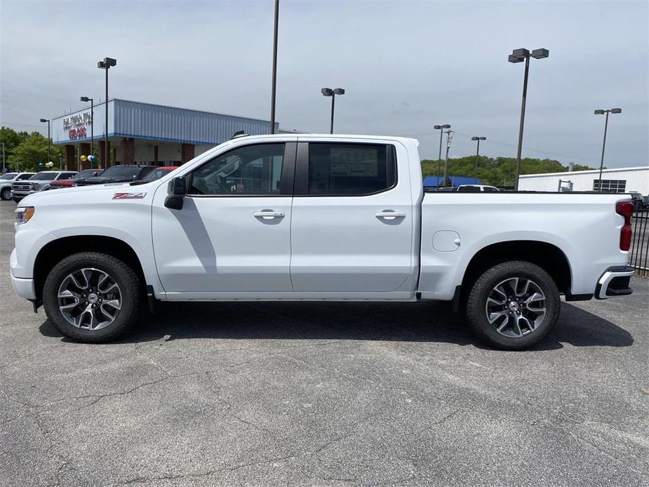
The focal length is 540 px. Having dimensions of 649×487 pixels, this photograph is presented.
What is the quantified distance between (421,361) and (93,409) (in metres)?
2.63

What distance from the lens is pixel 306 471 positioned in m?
2.92

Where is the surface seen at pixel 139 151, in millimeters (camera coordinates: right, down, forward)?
(-16622, -8311, 48312)

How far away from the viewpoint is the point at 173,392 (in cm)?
389

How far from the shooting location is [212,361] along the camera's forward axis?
454cm

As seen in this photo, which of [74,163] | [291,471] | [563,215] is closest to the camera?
[291,471]

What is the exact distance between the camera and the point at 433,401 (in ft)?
12.6

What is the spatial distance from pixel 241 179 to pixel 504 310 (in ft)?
8.88

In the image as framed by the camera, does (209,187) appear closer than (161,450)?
No

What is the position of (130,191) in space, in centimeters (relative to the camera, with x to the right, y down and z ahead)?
(-176, -48, 488)

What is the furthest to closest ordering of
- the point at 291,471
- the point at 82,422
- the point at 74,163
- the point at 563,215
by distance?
1. the point at 74,163
2. the point at 563,215
3. the point at 82,422
4. the point at 291,471

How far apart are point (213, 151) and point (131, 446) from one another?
2.67 metres

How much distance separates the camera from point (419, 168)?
199 inches

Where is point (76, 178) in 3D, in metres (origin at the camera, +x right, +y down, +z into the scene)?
(-9.60, -2.52, 20.80)

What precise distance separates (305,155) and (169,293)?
1.78 meters

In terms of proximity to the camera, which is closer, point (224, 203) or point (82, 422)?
point (82, 422)

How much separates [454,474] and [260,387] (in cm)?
162

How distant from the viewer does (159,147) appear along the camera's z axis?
44.2 metres

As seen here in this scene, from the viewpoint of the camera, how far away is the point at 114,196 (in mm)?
4848

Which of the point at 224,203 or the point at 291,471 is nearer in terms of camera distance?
the point at 291,471

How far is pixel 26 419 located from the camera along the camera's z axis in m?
3.43

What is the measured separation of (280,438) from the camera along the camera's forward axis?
10.7ft

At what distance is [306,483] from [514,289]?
2.92m
